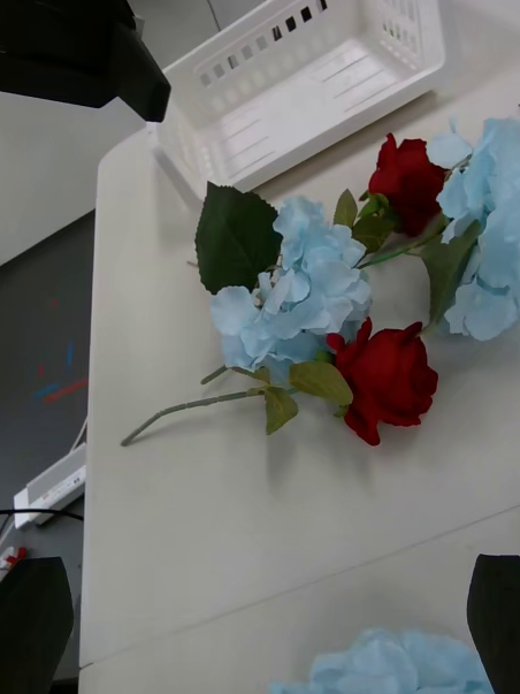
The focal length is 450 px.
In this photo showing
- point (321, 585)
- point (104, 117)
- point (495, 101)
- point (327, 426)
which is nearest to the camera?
point (321, 585)

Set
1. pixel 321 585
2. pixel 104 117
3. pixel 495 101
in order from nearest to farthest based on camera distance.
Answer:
pixel 321 585
pixel 495 101
pixel 104 117

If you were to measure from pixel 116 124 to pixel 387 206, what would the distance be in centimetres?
213.7

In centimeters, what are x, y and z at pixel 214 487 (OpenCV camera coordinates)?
(-3.9, 11.9, 38.5)

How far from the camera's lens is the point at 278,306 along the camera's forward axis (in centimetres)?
32.5

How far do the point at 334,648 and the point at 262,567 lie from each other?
71mm

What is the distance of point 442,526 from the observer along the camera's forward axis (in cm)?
29.4

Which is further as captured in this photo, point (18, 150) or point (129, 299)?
point (18, 150)

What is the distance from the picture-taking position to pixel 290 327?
1.081ft

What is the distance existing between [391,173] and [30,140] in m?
2.260

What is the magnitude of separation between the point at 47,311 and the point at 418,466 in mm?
2167

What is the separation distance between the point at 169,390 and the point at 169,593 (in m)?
0.190

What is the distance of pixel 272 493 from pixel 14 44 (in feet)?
1.083

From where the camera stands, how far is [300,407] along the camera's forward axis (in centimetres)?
38.9

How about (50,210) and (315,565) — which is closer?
(315,565)

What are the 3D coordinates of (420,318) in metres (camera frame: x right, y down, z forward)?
(0.137, -0.025, 0.385)

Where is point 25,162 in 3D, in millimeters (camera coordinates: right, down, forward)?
(-1146, -903, 2192)

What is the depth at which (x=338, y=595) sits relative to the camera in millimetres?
299

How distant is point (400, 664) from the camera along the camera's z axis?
22.2cm

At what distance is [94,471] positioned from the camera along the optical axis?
45.6cm

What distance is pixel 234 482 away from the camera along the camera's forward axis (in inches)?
14.92

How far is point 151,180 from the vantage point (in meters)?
0.749
